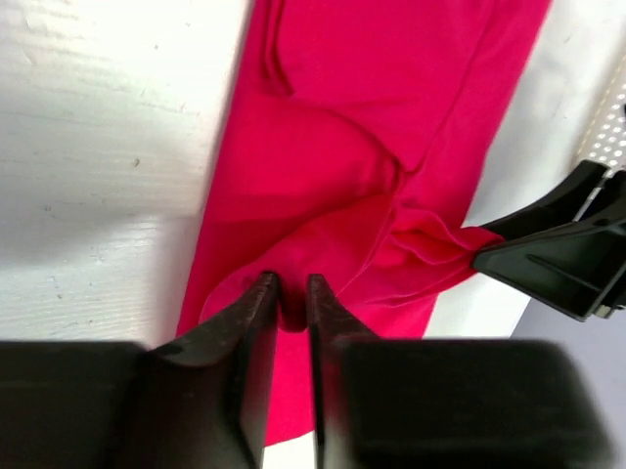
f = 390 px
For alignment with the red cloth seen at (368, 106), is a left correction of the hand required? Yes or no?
no

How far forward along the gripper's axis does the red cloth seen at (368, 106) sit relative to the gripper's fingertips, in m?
0.090

